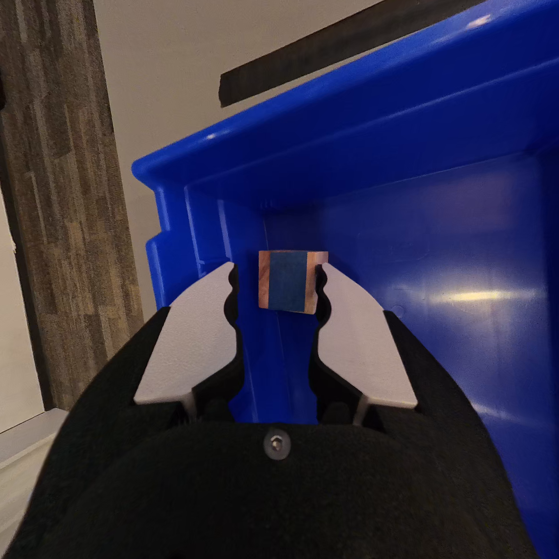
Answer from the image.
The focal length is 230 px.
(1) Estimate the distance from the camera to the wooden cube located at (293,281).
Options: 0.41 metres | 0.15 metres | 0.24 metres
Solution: 0.15 metres
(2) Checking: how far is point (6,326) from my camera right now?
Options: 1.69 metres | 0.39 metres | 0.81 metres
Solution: 1.69 metres
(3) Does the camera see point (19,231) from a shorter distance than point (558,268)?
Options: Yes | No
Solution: No
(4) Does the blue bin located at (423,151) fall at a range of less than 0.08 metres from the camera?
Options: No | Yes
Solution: No
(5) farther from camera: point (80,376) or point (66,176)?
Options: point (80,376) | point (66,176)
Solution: point (80,376)
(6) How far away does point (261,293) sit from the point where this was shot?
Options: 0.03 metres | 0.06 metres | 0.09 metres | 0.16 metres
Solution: 0.16 metres
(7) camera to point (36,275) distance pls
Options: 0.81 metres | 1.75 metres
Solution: 1.75 metres
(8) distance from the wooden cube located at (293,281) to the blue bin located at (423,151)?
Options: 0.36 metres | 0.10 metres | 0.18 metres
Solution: 0.10 metres
